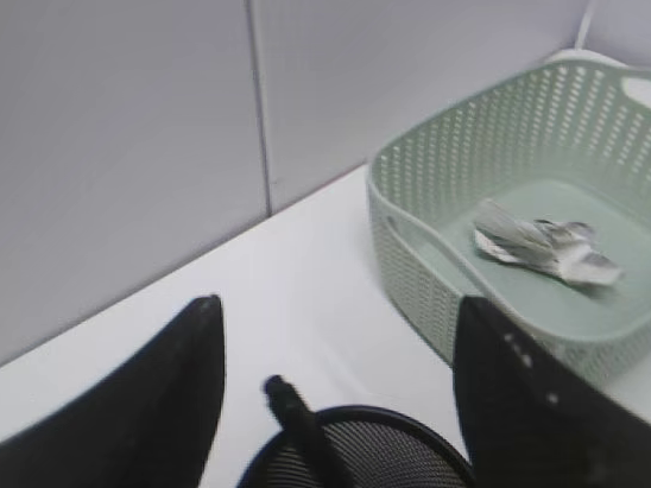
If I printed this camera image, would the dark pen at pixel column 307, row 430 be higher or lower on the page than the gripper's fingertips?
Lower.

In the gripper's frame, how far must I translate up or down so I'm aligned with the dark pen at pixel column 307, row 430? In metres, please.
0.077 m down.

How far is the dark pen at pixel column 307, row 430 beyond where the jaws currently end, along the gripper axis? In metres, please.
0.054 m.

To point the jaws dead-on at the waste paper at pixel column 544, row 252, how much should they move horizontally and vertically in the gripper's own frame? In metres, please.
0.133 m right / 0.099 m down.

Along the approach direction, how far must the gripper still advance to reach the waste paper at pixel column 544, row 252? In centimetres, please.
22.4 cm.

